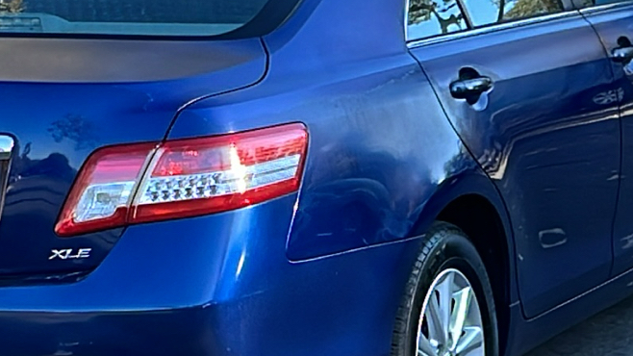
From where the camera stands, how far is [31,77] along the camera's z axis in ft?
13.7

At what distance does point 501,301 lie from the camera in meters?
5.10

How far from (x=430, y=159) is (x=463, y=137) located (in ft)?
0.71

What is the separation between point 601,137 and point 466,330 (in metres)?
0.96

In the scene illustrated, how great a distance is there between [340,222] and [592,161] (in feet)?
4.71

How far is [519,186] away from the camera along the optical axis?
5.07 meters

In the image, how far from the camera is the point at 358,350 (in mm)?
4340

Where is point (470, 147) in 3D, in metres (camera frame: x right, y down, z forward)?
(0.38, -0.07, 4.83)

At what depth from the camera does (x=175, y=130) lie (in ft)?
13.3

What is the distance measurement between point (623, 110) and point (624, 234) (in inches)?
14.4

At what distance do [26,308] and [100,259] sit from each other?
0.18m

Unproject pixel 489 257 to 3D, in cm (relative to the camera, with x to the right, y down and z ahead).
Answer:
(44, 20, 507)

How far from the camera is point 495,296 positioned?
5.10 metres

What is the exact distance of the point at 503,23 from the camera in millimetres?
5312

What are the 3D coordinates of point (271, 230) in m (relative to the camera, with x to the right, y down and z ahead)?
(-0.09, 0.11, 4.10)

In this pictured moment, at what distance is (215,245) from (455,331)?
3.32ft

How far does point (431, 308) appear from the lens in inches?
185

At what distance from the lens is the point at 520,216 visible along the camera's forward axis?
16.7 feet
